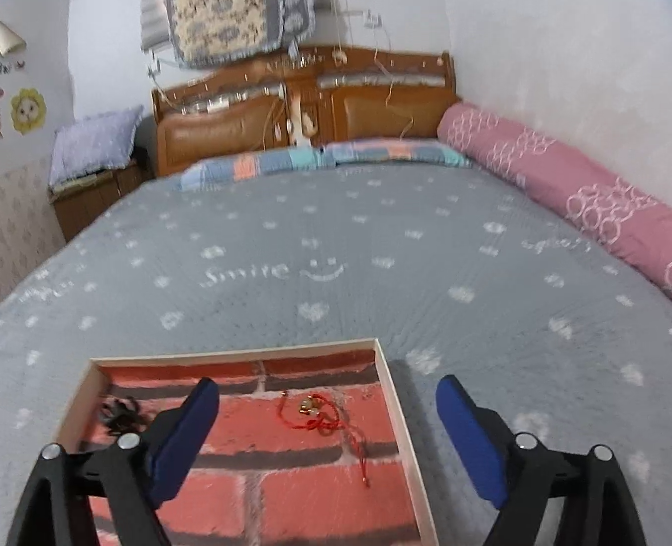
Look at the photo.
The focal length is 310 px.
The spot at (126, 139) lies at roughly 130cm from the camera.
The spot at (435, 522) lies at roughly 16cm from the camera.
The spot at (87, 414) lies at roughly 23cm from the camera.
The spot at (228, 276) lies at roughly 48cm from the camera.
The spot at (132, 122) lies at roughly 133cm from the camera.
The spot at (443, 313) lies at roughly 37cm from the camera.
